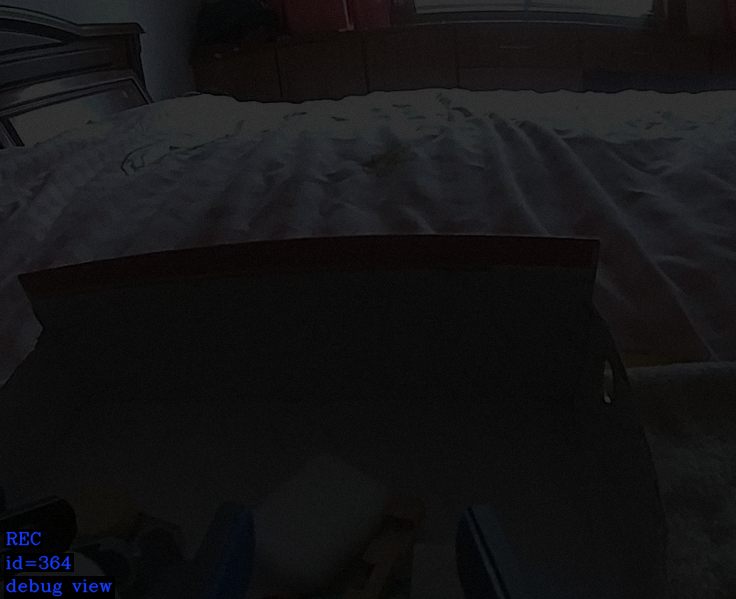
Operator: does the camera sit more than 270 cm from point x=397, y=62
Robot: no
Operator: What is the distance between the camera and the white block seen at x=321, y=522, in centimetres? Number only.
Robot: 18.4
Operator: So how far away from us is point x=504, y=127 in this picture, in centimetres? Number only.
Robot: 54.2
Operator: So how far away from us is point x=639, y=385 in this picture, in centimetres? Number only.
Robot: 24.0
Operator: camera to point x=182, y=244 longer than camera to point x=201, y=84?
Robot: no
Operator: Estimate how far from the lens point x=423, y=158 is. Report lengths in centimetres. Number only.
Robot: 48.3
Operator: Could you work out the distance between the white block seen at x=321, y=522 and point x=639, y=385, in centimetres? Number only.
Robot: 16.4
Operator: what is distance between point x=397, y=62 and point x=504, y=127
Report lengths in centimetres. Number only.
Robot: 182.2
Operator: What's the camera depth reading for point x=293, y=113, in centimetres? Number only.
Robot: 122.4
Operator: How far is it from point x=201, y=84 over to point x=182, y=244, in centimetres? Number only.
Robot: 217.7
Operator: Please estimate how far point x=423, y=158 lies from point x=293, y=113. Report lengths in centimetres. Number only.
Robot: 83.3
